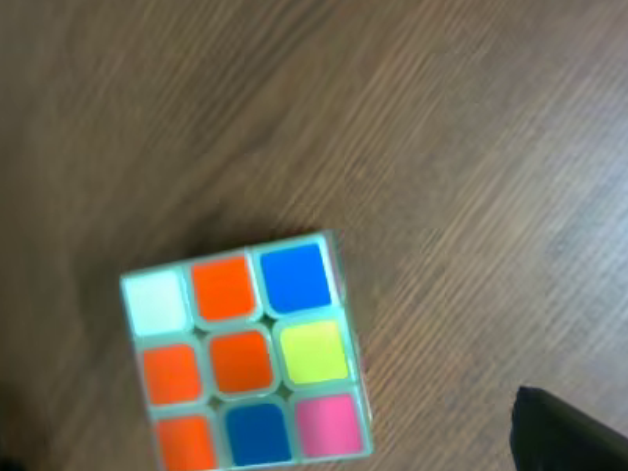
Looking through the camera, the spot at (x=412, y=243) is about 17.9 cm away.
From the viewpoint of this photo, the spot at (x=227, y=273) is 12.7 cm away.
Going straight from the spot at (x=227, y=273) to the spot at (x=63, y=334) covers 10.4 cm.
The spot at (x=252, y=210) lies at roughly 18.3 cm from the camera.
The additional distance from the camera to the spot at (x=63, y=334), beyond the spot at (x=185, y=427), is 6.1 cm.
